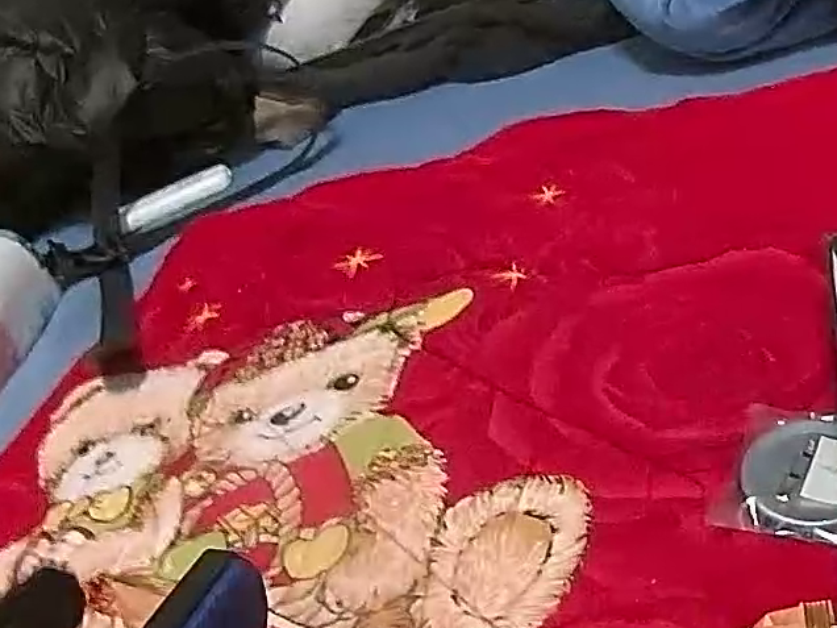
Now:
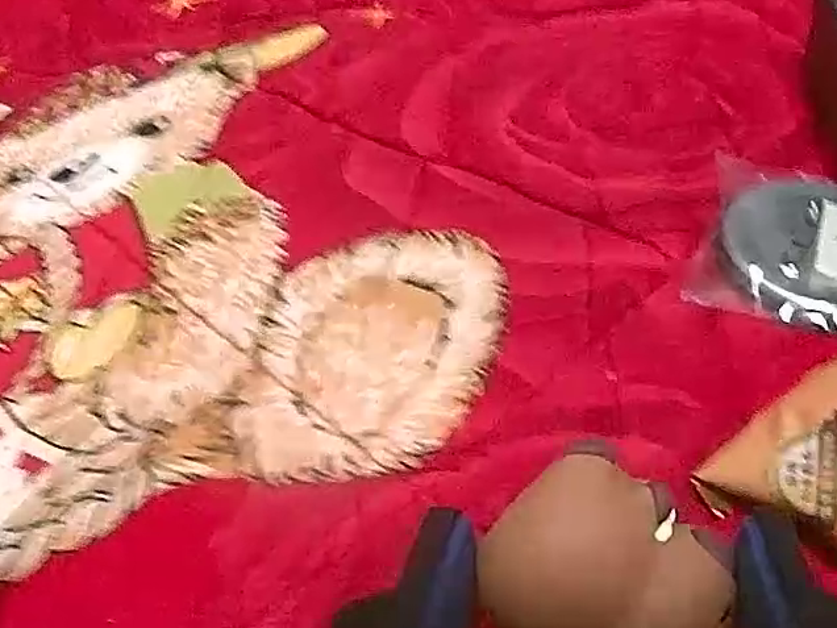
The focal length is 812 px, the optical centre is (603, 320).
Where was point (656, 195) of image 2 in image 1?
[700, 441]
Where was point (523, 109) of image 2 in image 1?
[615, 369]
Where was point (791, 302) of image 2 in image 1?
[781, 522]
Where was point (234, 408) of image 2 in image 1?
[414, 600]
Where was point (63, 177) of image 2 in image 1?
[280, 420]
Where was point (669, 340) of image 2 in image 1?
[695, 552]
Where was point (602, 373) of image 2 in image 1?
[647, 577]
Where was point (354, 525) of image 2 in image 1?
out of view
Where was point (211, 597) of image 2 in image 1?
out of view
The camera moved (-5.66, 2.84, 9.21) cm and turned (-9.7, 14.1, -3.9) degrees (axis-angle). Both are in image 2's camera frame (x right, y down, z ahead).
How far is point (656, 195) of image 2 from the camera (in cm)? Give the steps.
Match in image 1: (700, 441)
Lens distortion: small
Corrected for the turn = (700, 441) rotated by (9.7, -14.1, 3.9) degrees = (495, 302)
Parallax in x = 495 - 656 = -161 px
Pixels from centre = 495 - 603 = -108 px
Depth = (focal length * move right - pixels from centre * move ahead) / parallax = (812 * (-5.66) - (-108) * 9.21) / (-161) = (-4595.92 - (-994.68)) / (-161) = -3601.24 / (-161) = 22.4 cm
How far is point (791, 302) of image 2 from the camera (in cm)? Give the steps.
Match in image 1: (781, 522)
Lens distortion: small
Corrected for the turn = (781, 522) rotated by (9.7, -14.1, 3.9) degrees = (567, 382)
Parallax in x = 567 - 791 = -224 px
Pixels from centre = 567 - 603 = -36 px
Depth = (focal length * move right - pixels from centre * move ahead) / parallax = (812 * (-5.66) - (-36) * 9.21) / (-224) = (-4595.92 - (-331.56)) / (-224) = -4264.36 / (-224) = 19.0 cm
